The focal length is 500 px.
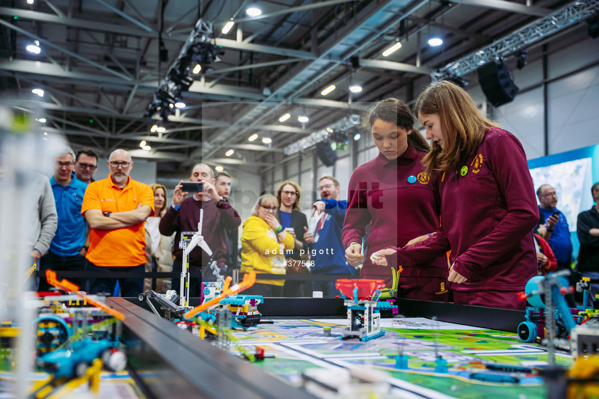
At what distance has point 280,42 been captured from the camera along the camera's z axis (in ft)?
29.2

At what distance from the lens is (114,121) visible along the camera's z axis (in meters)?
12.8

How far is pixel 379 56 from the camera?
8930 millimetres

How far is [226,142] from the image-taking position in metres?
2.96

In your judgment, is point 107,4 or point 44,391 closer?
point 44,391

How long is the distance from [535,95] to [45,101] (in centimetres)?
859

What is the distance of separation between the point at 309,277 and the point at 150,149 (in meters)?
13.2

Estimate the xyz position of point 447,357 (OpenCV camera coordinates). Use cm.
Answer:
(29, 31, 98)

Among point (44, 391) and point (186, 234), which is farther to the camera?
point (186, 234)

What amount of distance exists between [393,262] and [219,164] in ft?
3.98

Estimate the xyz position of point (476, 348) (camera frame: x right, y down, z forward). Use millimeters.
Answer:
(401, 337, 1127)

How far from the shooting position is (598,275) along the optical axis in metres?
4.66

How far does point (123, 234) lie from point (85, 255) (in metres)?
0.57

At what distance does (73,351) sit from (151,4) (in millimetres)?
7680

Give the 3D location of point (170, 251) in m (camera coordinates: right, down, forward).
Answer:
(-1.25, 0.50, 4.86)

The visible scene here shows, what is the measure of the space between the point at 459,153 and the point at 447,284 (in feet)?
2.31

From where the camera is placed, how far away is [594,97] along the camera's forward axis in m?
7.07

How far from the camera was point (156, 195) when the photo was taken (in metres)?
5.02

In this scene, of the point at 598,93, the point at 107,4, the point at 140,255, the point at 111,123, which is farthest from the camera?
the point at 111,123

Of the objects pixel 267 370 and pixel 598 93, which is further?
pixel 598 93

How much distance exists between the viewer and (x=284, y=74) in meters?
9.83

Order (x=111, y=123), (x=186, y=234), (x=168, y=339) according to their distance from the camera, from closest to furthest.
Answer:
(x=168, y=339) → (x=186, y=234) → (x=111, y=123)

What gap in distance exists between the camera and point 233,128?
2.96 meters
